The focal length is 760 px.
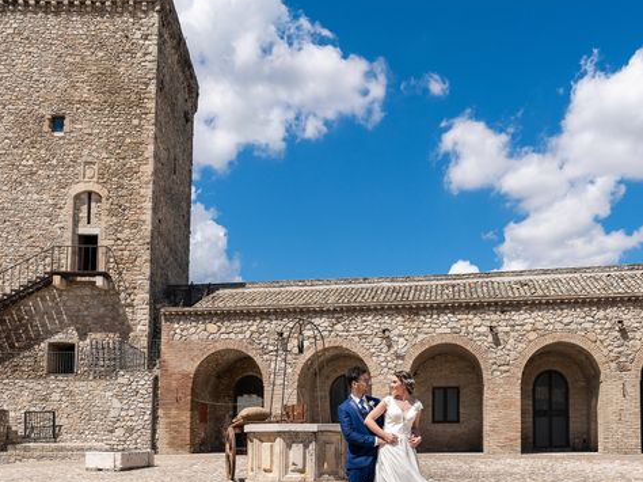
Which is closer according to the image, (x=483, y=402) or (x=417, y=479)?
(x=417, y=479)

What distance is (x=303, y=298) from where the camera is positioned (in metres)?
24.7

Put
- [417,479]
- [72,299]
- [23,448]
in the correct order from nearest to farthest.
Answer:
[417,479] < [23,448] < [72,299]

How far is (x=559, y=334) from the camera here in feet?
70.4

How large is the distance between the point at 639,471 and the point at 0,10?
24466 mm

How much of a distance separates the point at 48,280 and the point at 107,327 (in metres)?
2.48

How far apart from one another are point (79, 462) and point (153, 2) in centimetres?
1548

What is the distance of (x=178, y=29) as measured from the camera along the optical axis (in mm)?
28987

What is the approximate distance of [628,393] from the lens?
68.3 ft

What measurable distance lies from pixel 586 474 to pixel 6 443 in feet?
50.1

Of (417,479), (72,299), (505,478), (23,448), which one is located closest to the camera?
(417,479)

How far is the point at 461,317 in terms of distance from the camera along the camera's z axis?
72.6ft

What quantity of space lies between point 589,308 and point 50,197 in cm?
1751

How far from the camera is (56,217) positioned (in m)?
25.5

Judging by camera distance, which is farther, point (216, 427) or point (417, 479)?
point (216, 427)

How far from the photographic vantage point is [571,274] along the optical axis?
24911mm

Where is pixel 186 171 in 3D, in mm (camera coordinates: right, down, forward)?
(-5426, -2772, 30656)

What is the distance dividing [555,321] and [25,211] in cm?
1742

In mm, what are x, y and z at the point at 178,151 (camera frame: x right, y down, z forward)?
(-5467, -3411, 29163)

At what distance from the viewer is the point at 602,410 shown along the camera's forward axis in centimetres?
2098

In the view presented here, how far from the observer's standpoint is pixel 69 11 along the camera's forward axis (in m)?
26.6

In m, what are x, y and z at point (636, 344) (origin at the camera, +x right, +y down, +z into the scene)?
(8.72, 2.85, 20.99)
